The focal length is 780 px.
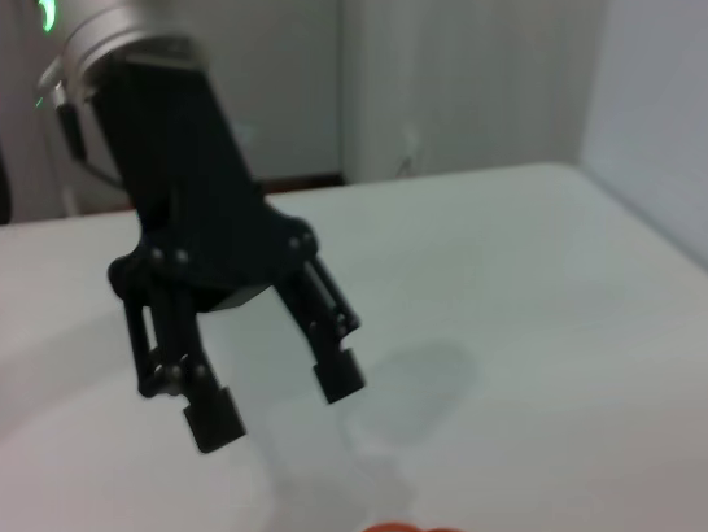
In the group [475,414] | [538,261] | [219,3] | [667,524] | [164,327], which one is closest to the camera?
[164,327]

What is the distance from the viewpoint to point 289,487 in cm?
42.4

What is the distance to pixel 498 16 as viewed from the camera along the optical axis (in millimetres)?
1191

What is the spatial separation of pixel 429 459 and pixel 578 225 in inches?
12.42

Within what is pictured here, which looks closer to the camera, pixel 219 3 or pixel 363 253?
pixel 363 253

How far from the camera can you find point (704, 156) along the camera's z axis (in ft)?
2.050

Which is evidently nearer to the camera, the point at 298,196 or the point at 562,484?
the point at 562,484

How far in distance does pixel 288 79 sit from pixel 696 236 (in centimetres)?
147.8

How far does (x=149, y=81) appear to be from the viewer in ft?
0.933

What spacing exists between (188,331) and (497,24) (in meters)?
1.048

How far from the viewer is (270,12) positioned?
1.868m

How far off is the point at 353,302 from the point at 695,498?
10.13 inches

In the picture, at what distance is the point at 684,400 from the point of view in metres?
0.491

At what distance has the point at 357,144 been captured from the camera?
81.42 inches

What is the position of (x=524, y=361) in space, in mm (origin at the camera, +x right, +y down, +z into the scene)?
(114, 64, 519)

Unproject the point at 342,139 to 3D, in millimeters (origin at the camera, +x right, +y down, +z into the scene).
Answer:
(-30, -349, 2174)

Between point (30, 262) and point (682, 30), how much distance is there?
0.541 metres

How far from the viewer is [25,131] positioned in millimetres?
1670

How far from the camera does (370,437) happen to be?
45.7 cm

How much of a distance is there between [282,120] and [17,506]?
1.711 meters

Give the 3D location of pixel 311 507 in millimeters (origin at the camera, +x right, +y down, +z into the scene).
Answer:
(-22, 127, 412)

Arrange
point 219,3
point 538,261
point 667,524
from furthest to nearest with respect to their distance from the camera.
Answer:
point 219,3, point 538,261, point 667,524

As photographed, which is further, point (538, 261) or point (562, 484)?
point (538, 261)
